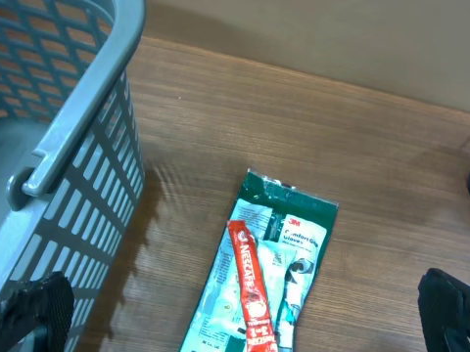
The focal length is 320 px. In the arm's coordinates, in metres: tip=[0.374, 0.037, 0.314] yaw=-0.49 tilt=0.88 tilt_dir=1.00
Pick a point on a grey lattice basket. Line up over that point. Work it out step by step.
Grey lattice basket: at (42, 166)
Where the gripper would land: (227, 309)
Gap right in the image: about -0.095 m
Gap up in the image: about 0.057 m
Image right, in the arm's axes = (cos(yaw), sin(yaw)) = (cos(-0.49), sin(-0.49)) = (0.882, -0.471)
Image up, in the arm's axes = (-sin(yaw), cos(yaw)) = (0.471, 0.882)
Move = gap right * image right + gap up * image up = -0.095 * (0.882, -0.471) + 0.057 * (0.471, 0.882) = (-0.057, 0.095) m
Goal = tip + move = (0.374, 0.037) + (-0.057, 0.095) = (0.317, 0.132) m
Distance to move = sqrt((-0.057)^2 + 0.095^2) = 0.111 m
Lined up to begin with (within 0.02 m)? 0.111 >= 0.02, so no
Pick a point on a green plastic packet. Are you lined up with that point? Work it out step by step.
Green plastic packet: at (288, 216)
Where the gripper would land: (227, 309)
Gap right in the image: about 0.079 m
Gap up in the image: about 0.119 m
Image right, in the arm's axes = (cos(yaw), sin(yaw)) = (cos(-0.49), sin(-0.49)) = (0.882, -0.471)
Image up, in the arm's axes = (-sin(yaw), cos(yaw)) = (0.471, 0.882)
Move = gap right * image right + gap up * image up = 0.079 * (0.882, -0.471) + 0.119 * (0.471, 0.882) = (0.126, 0.068) m
Goal = tip + move = (0.374, 0.037) + (0.126, 0.068) = (0.500, 0.105) m
Distance to move = sqrt(0.126^2 + 0.068^2) = 0.143 m
Lined up (within 0.02 m)? 0.143 >= 0.02, so no
